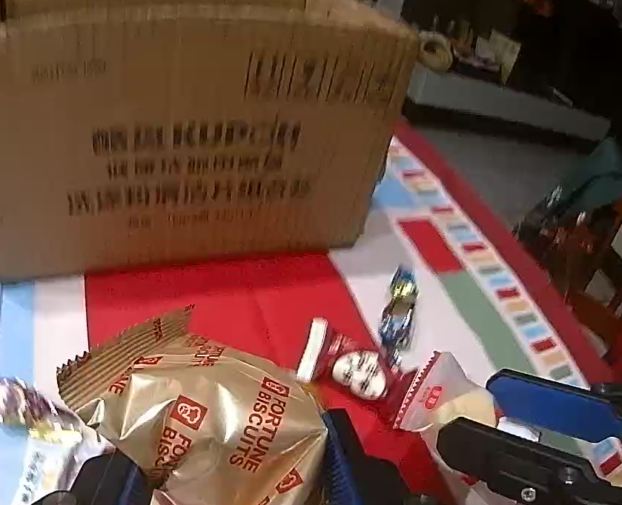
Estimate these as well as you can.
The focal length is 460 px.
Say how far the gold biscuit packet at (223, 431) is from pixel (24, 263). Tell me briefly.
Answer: approx 19.3 centimeters
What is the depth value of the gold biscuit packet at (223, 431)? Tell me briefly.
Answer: Close to 8.9 centimeters.
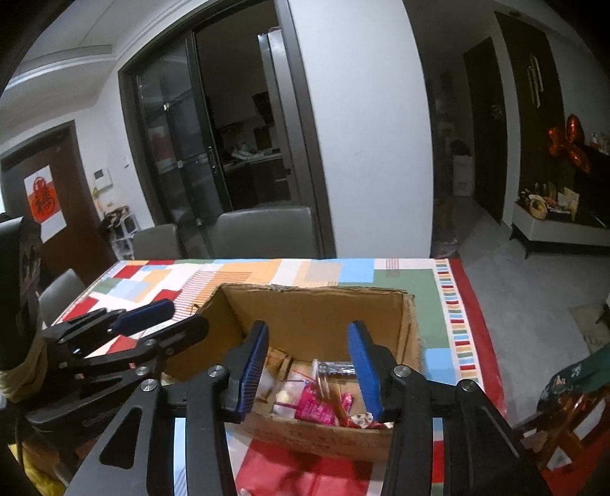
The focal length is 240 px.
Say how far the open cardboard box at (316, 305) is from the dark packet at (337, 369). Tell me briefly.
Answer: approx 10.6 centimeters
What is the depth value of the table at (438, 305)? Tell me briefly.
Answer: Close to 38.6 centimeters.
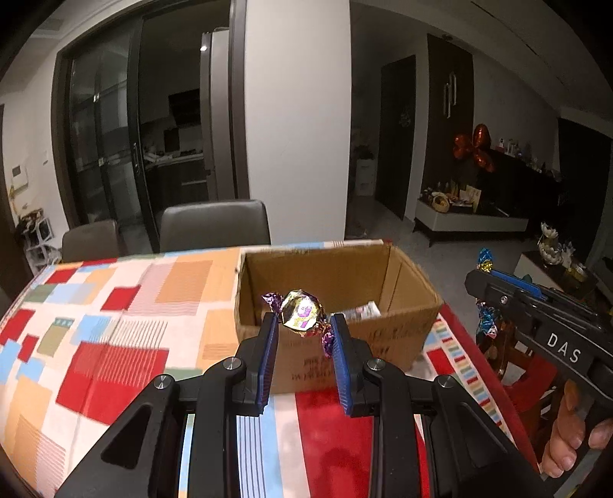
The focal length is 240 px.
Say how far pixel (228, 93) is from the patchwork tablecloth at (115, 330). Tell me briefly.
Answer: approx 131.1 centimeters
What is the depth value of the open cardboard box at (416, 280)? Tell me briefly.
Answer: Close to 29.5 centimeters.
